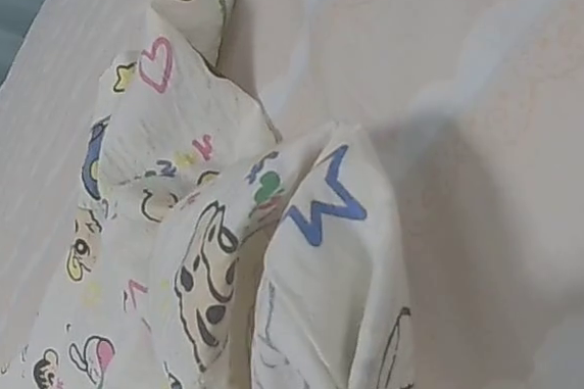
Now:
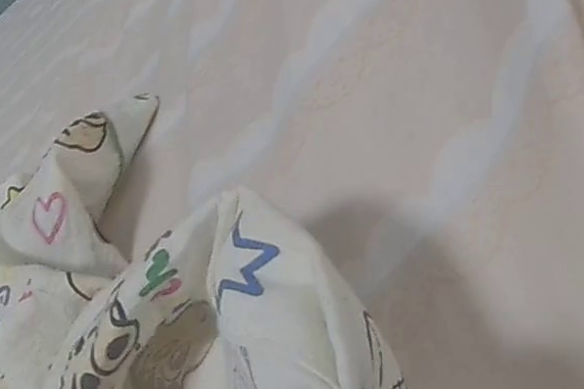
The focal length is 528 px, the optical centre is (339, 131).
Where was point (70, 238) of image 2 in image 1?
[183, 80]
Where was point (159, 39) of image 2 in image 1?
out of view
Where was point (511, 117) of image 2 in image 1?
out of view
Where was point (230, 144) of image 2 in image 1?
out of view
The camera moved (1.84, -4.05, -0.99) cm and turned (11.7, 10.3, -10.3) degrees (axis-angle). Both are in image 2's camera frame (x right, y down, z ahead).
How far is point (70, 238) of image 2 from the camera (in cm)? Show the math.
Same point in image 1: (183, 80)
Lens distortion: too large to triangulate
Estimated depth: about 22.0 cm
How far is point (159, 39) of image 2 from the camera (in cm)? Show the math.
Same point in image 1: out of view, so can't triangulate
Estimated depth: about 33.6 cm
